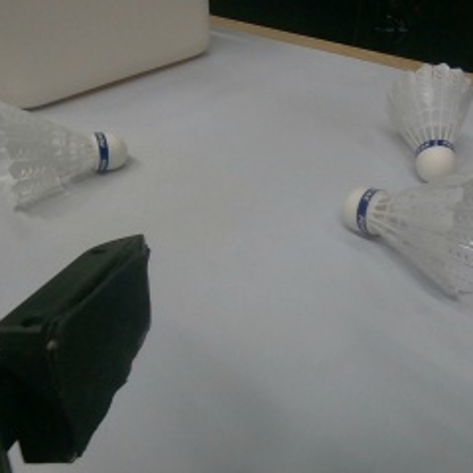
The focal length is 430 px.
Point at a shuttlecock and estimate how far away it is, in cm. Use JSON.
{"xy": [436, 219], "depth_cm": 19.5}
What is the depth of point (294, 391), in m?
0.18
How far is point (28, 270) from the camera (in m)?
0.23
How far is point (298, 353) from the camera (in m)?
0.19
